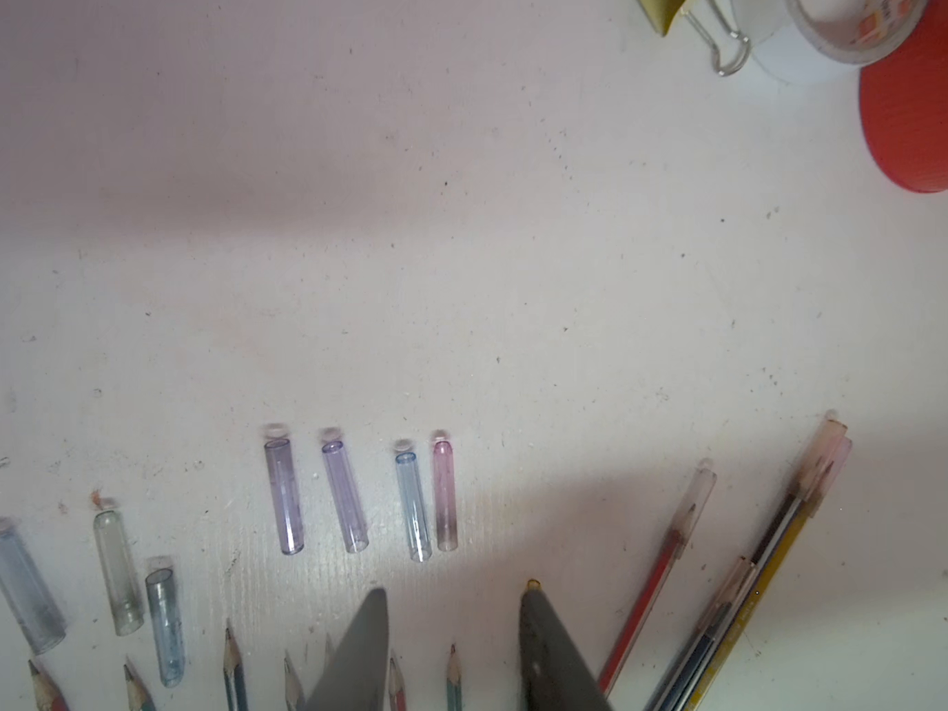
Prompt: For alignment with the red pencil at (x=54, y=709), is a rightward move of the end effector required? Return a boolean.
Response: False

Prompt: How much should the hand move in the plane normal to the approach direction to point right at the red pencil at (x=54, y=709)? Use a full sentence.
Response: To line the gripper up with the red pencil at (x=54, y=709) in its own frame, it should move 166 millimeters left and 120 millimeters down.

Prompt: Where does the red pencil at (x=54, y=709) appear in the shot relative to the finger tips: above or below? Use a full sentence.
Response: The red pencil at (x=54, y=709) appears below the finger tips in the shot.

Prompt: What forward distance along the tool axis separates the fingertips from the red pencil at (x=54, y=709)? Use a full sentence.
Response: Along where the gripper points, the separation between its tips and the red pencil at (x=54, y=709) is 46 millimeters.

